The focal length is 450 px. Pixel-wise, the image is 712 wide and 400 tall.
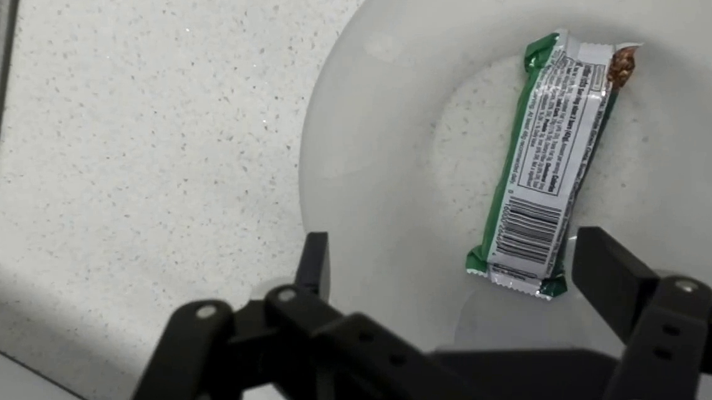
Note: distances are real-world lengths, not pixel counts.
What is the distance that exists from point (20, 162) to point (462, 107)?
0.995 ft

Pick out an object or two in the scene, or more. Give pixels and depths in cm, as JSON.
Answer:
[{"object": "green packet", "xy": [539, 169], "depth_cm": 22.0}, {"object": "bowl", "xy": [368, 133], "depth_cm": 21.2}]

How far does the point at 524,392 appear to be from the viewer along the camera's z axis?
0.270ft

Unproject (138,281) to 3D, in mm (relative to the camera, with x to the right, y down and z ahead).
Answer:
(-155, 59, 330)

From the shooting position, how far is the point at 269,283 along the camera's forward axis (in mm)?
302

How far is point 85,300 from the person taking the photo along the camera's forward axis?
348mm

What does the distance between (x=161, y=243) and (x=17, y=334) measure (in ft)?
0.570

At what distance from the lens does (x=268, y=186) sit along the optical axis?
0.283 meters

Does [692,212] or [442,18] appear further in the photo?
[692,212]

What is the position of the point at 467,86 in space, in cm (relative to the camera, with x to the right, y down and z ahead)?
(5.9, -6.0, 23.8)

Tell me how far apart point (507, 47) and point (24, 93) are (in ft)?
1.002

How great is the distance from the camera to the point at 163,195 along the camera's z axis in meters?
0.303

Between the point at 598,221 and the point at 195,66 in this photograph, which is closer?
the point at 598,221

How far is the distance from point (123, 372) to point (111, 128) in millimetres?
193

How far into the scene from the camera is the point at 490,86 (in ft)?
0.774

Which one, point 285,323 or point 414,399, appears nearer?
point 414,399

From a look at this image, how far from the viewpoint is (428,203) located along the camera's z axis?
0.848 feet

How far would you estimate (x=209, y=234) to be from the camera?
30.4 centimetres
